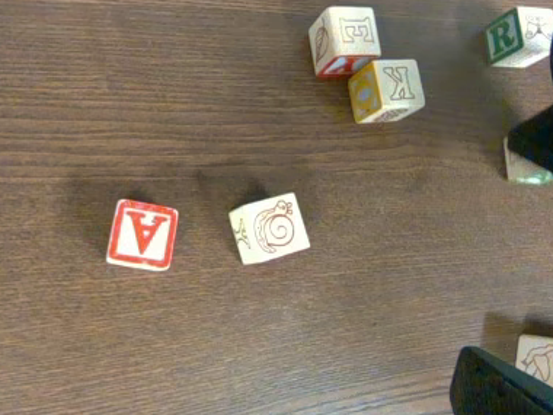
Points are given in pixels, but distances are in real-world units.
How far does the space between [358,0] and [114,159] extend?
198 mm

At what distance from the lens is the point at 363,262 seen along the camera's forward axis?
0.296 metres

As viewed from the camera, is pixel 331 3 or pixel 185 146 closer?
pixel 185 146

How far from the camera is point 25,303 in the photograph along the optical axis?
0.224m

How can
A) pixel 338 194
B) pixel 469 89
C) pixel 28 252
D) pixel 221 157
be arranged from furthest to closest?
1. pixel 469 89
2. pixel 338 194
3. pixel 221 157
4. pixel 28 252

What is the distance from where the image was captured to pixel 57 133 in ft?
0.798

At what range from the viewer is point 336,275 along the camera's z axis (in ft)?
0.947

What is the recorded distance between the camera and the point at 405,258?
1.009 ft

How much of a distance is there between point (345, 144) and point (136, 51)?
0.458ft

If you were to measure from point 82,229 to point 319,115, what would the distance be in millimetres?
159

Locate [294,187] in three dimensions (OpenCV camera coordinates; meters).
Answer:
(0.010, -0.012, 0.288)

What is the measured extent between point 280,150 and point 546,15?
21.1 centimetres

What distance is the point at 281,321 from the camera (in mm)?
272

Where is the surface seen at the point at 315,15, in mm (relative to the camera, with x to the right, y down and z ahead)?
(24, -126, 313)

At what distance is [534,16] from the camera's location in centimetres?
33.7

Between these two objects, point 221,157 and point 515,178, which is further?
point 515,178

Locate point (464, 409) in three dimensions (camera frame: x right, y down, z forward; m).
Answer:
(0.036, 0.039, 0.095)

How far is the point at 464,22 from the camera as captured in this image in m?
0.357

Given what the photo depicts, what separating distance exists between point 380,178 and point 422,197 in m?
0.032

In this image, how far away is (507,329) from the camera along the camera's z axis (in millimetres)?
326

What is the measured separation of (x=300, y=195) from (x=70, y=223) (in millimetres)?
133

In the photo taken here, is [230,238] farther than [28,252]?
Yes

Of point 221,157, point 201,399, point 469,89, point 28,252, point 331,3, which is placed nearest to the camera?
point 28,252
